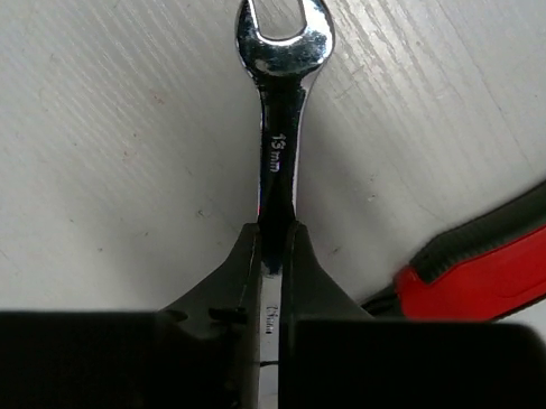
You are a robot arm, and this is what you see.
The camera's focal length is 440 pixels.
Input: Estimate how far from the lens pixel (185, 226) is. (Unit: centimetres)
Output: Around 15.2 cm.
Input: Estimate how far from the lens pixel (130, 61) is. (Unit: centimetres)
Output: Around 13.3 cm.
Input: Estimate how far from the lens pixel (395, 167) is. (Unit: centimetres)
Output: Around 14.2 cm.
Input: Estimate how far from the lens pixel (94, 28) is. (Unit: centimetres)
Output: Around 13.0 cm.
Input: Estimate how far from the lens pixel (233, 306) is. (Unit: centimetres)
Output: Around 8.2 cm.
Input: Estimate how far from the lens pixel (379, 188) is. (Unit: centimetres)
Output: Around 14.5 cm.
